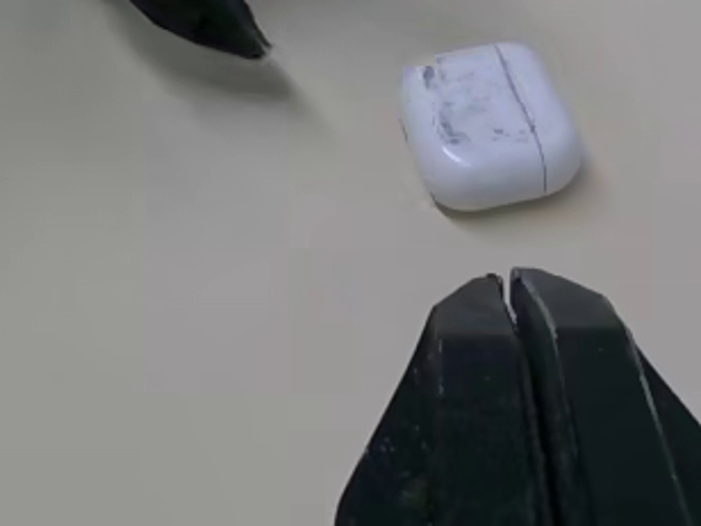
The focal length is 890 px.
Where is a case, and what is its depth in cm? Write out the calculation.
Location: (488, 126)
Edge pixels: (414, 155), (561, 100)
Span in the image = sqrt((561 - 414)**2 + (155 - 100)**2) = 157 px
Real span ~ 4.4 cm
Depth = focal length * real span / span in the image = 890 * 4.4 / 157 = 24.9 cm
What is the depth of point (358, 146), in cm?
25.2
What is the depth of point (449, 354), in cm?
7.4
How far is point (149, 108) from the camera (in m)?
0.259
